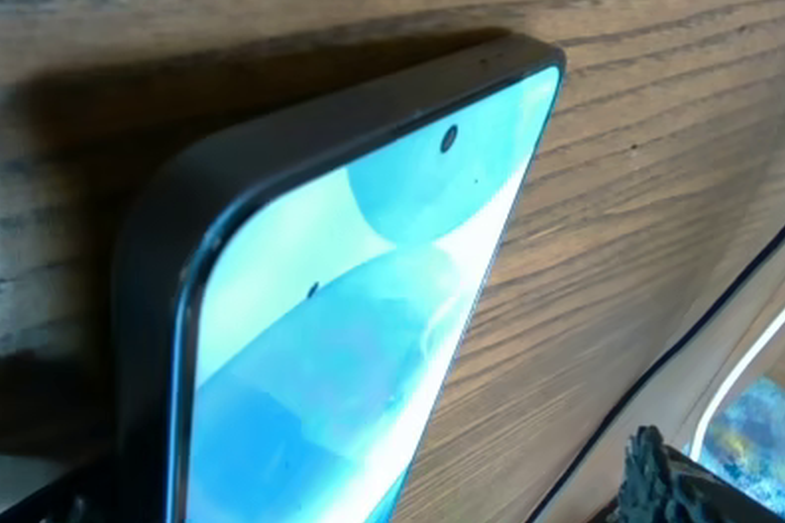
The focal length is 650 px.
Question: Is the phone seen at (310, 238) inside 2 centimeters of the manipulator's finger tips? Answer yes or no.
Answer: no

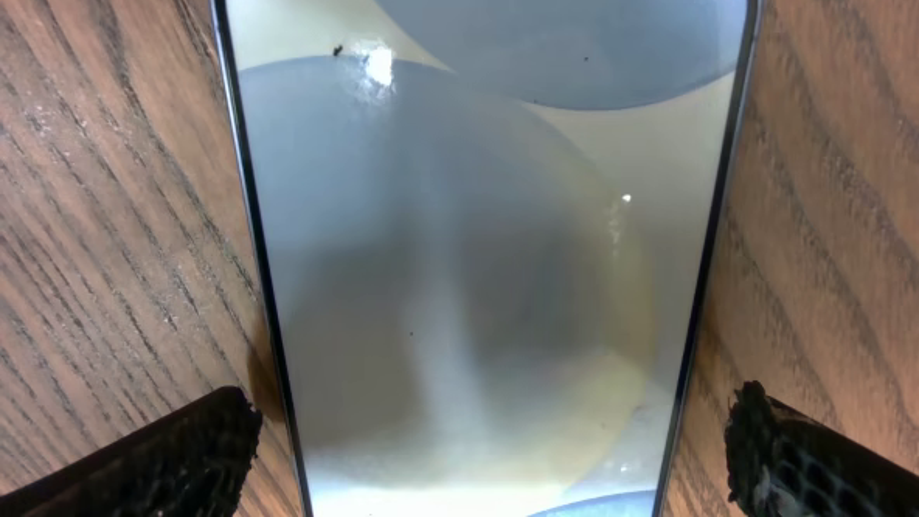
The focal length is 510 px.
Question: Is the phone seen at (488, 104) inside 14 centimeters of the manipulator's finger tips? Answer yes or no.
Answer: yes

